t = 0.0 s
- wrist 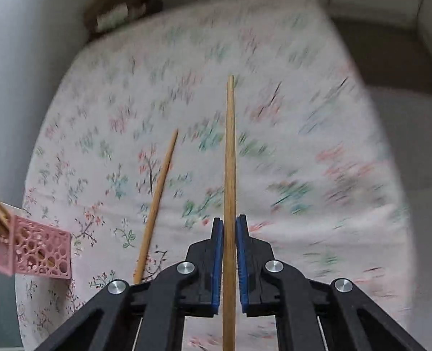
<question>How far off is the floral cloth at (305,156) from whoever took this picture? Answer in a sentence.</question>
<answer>From where the picture was taken, the floral cloth at (305,156) is about 7.8 in away.</answer>
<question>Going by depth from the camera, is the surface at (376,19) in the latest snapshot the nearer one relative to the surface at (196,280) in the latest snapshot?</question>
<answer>No.</answer>
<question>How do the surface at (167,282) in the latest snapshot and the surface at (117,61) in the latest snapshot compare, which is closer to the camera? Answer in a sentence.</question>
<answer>Between the surface at (117,61) in the latest snapshot and the surface at (167,282) in the latest snapshot, the nearer to the camera turns out to be the surface at (167,282) in the latest snapshot.</answer>
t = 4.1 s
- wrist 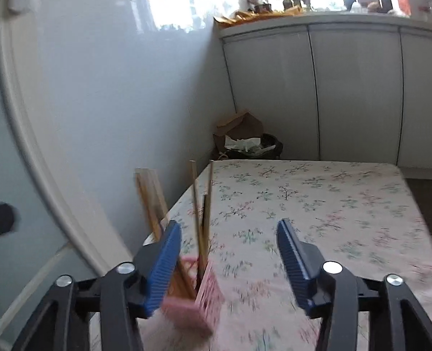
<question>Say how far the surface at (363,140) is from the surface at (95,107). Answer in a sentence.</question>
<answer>Measured point to point, the surface at (363,140) and the surface at (95,107) are 40.3 in apart.</answer>
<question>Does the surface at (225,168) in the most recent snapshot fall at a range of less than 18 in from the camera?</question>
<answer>No.</answer>
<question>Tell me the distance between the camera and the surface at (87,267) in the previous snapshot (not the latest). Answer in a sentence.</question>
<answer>The surface at (87,267) in the previous snapshot (not the latest) sits 9.0 in from the camera.</answer>
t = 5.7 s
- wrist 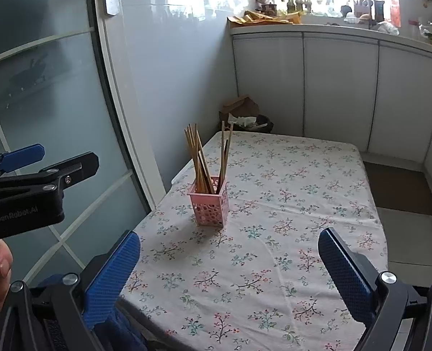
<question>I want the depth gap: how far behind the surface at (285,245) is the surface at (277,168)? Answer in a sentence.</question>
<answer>The front-to-back separation from the surface at (285,245) back to the surface at (277,168) is 9.5 in.</answer>
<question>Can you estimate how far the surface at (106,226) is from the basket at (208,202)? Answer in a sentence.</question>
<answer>Going straight from the basket at (208,202) to the surface at (106,226) covers 10.5 in.</answer>
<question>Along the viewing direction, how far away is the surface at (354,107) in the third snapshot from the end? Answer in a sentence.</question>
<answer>The surface at (354,107) in the third snapshot from the end lies at roughly 7.6 in from the camera.</answer>
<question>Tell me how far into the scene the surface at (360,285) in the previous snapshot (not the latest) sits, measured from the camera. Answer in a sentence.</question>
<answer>The z-distance from the camera to the surface at (360,285) in the previous snapshot (not the latest) is 2.5 in.</answer>
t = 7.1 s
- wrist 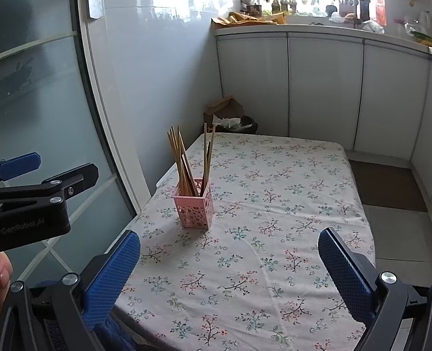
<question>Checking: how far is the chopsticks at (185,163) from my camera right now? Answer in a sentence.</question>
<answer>The range from the camera to the chopsticks at (185,163) is 20.8 in.</answer>
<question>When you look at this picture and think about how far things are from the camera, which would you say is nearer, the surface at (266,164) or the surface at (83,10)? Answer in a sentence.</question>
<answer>Looking at the surface at (266,164) and the surface at (83,10), the camera sits closer to the surface at (83,10).</answer>
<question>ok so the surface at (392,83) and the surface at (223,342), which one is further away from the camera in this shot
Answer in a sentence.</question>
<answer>Of the two, the surface at (392,83) and the surface at (223,342), the farther is the surface at (392,83).</answer>
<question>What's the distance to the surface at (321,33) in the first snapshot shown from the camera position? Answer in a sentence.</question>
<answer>The camera depth at the surface at (321,33) in the first snapshot shown is 9.3 in.</answer>
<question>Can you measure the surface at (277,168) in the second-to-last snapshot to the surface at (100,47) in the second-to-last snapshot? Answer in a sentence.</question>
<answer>In the real scene, the surface at (277,168) in the second-to-last snapshot and the surface at (100,47) in the second-to-last snapshot are separated by 23.9 in, point to point.</answer>
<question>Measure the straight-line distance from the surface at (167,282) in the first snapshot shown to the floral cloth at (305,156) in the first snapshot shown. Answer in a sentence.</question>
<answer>distance from the surface at (167,282) in the first snapshot shown to the floral cloth at (305,156) in the first snapshot shown is roughly 6.8 in</answer>
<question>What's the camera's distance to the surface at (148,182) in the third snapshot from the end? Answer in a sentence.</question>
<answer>The distance from the camera to the surface at (148,182) in the third snapshot from the end is 11.7 in.</answer>
